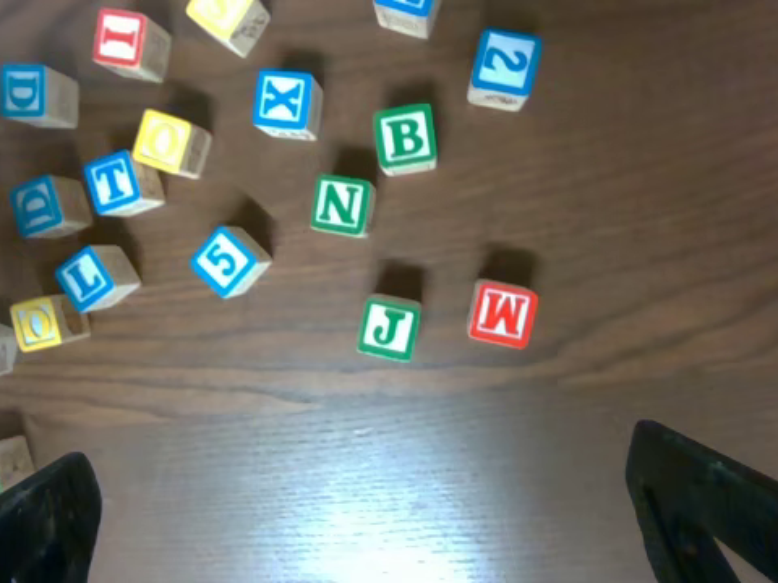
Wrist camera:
Q: Camera's-eye view: which sideways move, right or left, would risk hitting the blue-faced cube at (232,259)?
(a) right (b) left
A: (b)
Q: If the yellow cube at (49,323) is struck on the side facing toward the blue-faced cube at (232,259), which way does it get knocked from the camera's view, left or right?
(a) right (b) left
A: (b)
Q: If the green picture cube at (406,135) is handed over to where the yellow cube at (49,323) sits, which way does it travel in the image, left or right?
(a) right (b) left
A: (b)
